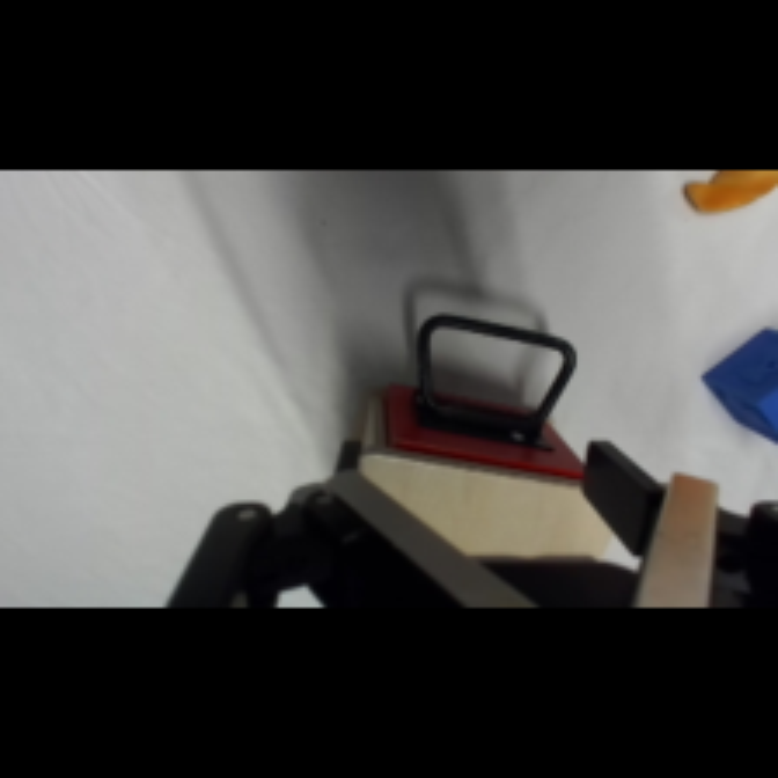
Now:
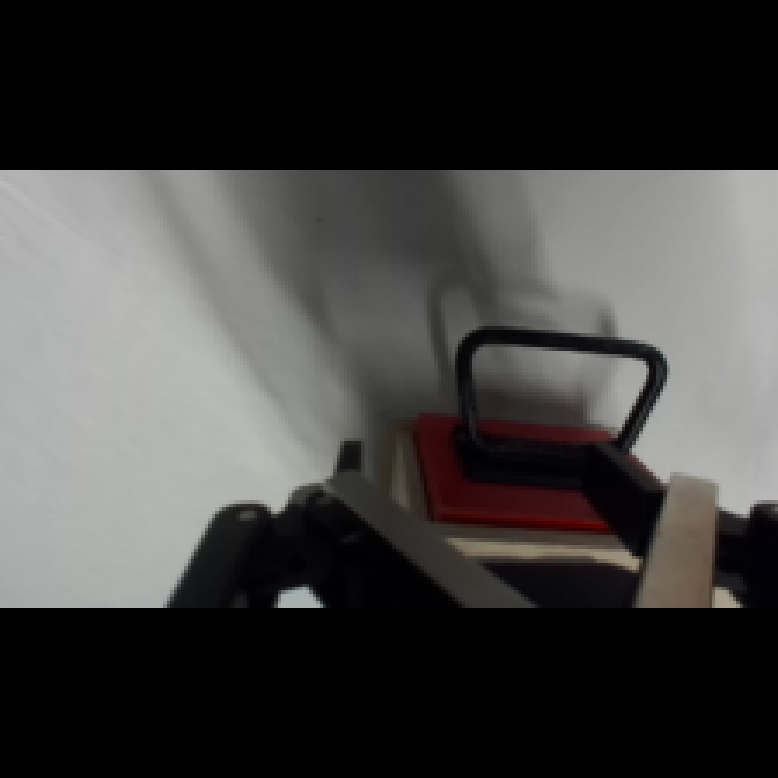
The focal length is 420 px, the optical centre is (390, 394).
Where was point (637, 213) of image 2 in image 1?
[565, 241]
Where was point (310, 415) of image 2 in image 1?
[302, 379]
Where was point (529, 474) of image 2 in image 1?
[467, 428]
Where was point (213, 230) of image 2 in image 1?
[240, 225]
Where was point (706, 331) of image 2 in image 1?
[617, 337]
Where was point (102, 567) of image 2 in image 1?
[113, 498]
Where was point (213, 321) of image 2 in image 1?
[232, 295]
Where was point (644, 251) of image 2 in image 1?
[570, 270]
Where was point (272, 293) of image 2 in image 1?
[281, 277]
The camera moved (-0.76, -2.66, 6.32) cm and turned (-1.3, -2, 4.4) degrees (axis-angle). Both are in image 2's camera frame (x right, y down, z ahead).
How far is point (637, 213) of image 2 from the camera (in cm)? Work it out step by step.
Match in image 1: (565, 241)
Lens distortion: small
Without the rotation = (565, 241) rotated by (1.3, 2, -4.4) degrees = (571, 214)
Shift in x = 571 - 637 = -66 px
Pixels from centre = 571 - 390 = 181 px
Depth = (focal length * move right - pixels from centre * move ahead) / shift = (420 * (-0.76) - 181 * 6.32) / (-66) = (-319.2 - 1143.92) / (-66) = -1463.12 / (-66) = 22.2 cm
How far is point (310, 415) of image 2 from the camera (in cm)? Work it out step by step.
Match in image 1: (302, 379)
Lens distortion: small
Without the rotation = (302, 379) rotated by (1.3, 2, -4.4) degrees = (316, 376)
Shift in y = 376 - 415 = -39 px
Pixels from centre = 376 - 394 = -18 px
Depth = (focal length * move down - pixels from centre * move ahead) / shift = (420 * (-2.66) - (-18) * 6.32) / (-39) = (-1117.2 - (-113.76)) / (-39) = -1003.44 / (-39) = 25.7 cm
